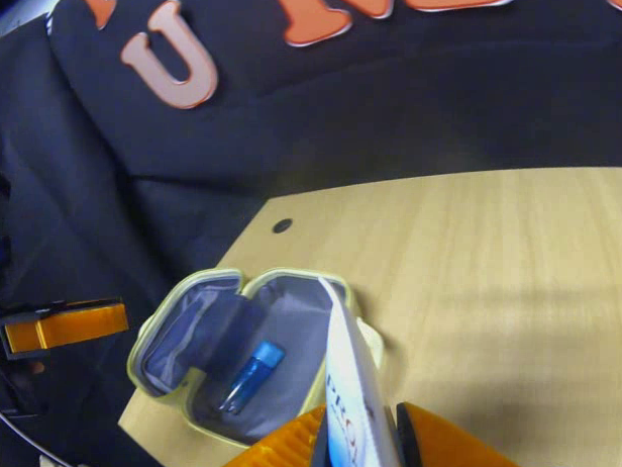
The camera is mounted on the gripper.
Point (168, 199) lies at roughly 95.5 centimetres from the camera.
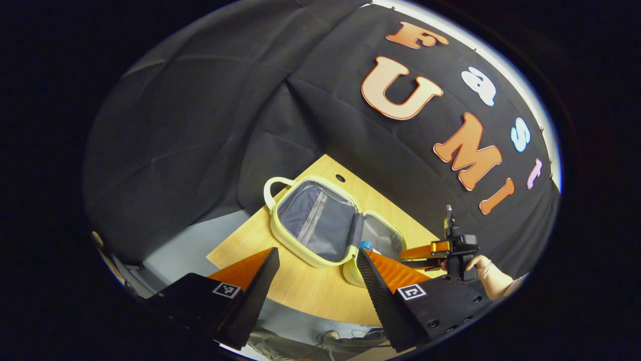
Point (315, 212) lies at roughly 48.2 centimetres from the camera.
